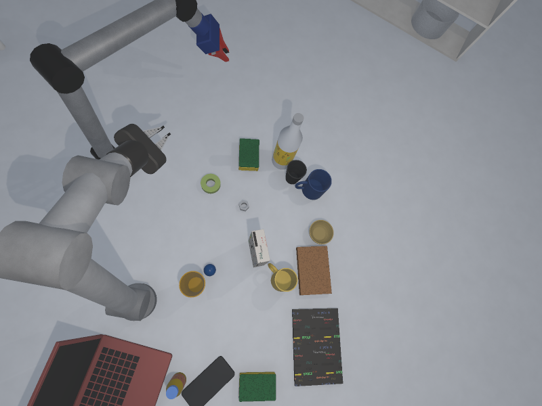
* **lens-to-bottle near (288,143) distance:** 0.961 metres
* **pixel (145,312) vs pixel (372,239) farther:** pixel (372,239)
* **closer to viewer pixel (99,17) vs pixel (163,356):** pixel (163,356)
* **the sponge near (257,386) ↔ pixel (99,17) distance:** 1.475 metres
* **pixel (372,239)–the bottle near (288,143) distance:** 0.477 metres
